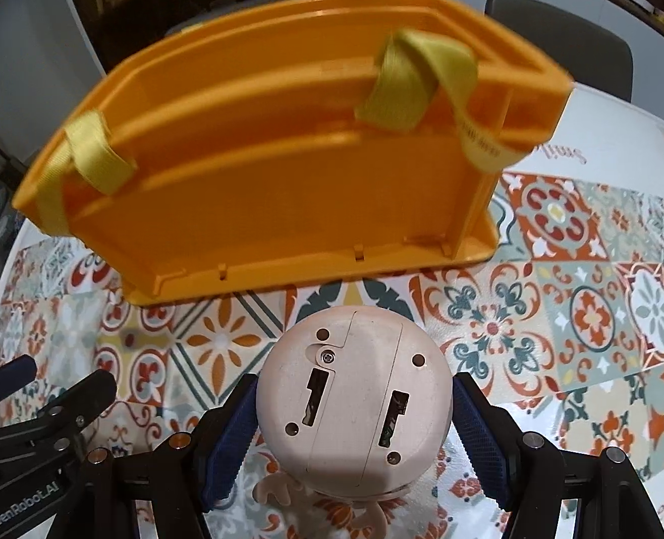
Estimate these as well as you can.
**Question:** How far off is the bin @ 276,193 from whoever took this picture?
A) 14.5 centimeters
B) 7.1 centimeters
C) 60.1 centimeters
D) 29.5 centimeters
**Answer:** A)

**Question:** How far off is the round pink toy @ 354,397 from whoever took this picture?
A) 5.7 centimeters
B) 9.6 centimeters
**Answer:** B)

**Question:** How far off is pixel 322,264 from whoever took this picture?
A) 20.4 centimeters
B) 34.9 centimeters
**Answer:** A)

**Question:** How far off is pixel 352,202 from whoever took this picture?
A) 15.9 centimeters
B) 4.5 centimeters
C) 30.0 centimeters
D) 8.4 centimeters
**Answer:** A)

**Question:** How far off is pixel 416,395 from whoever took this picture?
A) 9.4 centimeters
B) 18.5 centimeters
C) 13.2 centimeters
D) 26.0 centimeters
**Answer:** A)

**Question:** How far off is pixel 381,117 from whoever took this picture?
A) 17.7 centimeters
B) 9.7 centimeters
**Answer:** B)

